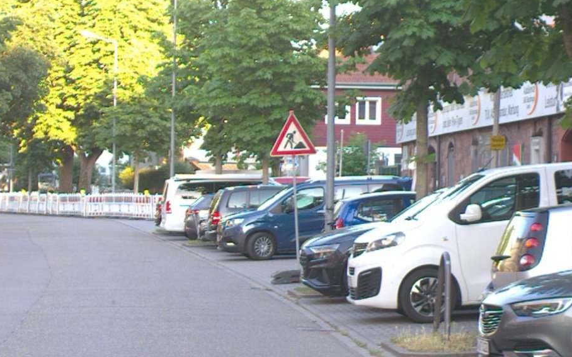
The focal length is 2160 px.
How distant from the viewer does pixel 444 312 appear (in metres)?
26.2

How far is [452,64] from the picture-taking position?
106 ft

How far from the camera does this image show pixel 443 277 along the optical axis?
2630cm

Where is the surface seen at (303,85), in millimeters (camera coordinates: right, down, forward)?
(481, -2493, 58139)

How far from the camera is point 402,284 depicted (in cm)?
2619

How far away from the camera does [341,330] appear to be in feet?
89.1

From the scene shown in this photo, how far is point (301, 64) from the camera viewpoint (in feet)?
193

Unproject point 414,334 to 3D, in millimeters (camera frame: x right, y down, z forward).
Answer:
(1534, 1836, 25653)

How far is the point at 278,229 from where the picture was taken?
48698 mm

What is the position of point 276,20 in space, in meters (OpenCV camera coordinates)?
(-0.27, -4.34, 59.78)

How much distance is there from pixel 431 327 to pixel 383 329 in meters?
0.74

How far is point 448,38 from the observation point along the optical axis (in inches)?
1255

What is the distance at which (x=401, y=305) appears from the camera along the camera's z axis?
26189mm
